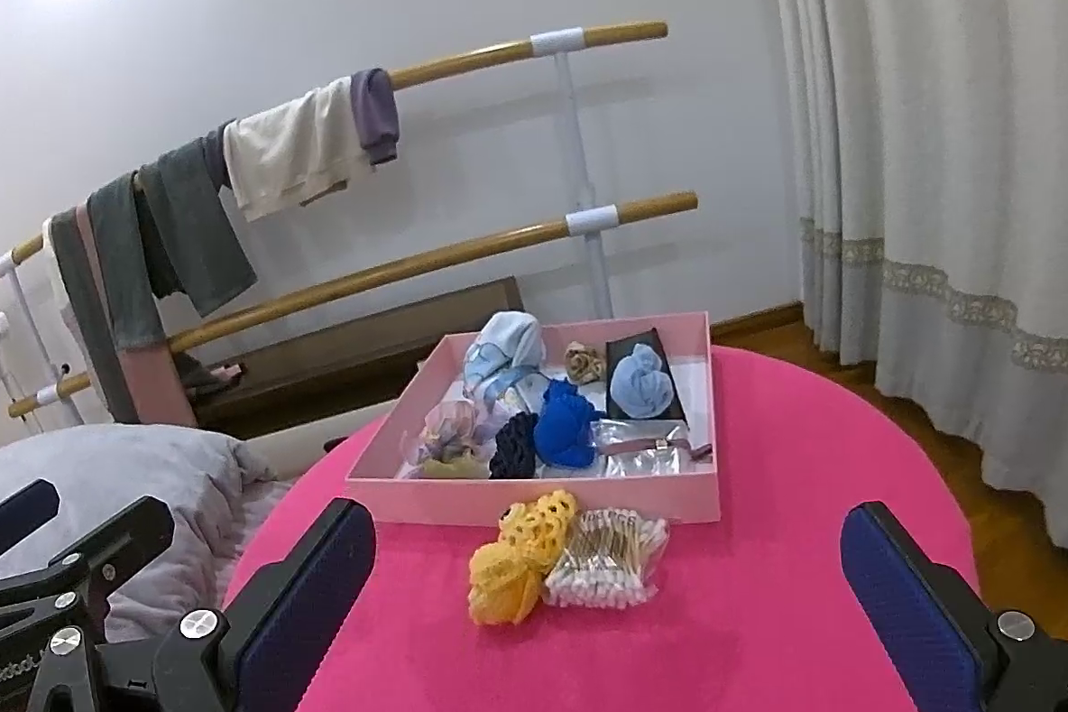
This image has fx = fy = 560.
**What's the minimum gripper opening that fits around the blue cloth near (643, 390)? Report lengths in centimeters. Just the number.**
5.3

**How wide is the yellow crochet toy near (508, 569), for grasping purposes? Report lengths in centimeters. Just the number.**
4.0

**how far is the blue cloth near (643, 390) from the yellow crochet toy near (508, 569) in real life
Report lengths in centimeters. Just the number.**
18.4

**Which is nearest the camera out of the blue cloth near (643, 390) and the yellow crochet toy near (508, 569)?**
yellow crochet toy

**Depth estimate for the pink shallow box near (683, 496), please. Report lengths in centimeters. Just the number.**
36.5

